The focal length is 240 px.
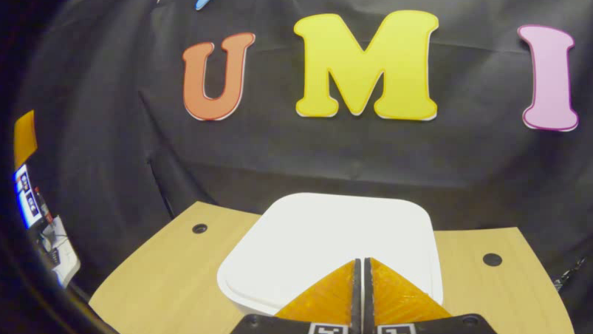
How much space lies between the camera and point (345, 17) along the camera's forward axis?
44.3 centimetres

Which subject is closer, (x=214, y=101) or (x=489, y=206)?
(x=489, y=206)

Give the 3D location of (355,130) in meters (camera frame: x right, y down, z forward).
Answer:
(0.135, -0.096, 0.529)

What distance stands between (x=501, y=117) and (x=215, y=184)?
33.62 inches

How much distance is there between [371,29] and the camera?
43.0cm

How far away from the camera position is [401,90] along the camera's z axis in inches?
17.72

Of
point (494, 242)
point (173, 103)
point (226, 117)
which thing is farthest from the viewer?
point (173, 103)

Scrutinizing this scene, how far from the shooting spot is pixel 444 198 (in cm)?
48.3

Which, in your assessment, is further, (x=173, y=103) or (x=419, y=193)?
(x=173, y=103)

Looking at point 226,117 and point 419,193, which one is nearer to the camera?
point 419,193

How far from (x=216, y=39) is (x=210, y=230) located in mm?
654

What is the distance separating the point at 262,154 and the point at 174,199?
578mm

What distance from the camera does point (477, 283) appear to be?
0.340m

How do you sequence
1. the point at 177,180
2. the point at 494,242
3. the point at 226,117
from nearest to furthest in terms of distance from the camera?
1. the point at 494,242
2. the point at 226,117
3. the point at 177,180

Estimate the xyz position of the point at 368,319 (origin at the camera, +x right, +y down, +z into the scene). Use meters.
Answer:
(0.024, 0.073, 0.076)

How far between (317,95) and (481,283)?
0.629 metres

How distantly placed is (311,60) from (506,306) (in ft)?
2.551

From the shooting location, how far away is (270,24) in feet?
1.736

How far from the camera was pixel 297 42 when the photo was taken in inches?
20.27

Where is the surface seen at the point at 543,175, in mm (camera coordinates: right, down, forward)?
(590, 33, 338)

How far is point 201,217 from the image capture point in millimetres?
739

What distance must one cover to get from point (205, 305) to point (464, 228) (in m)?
0.699

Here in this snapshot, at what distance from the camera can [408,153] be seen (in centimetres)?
48.9
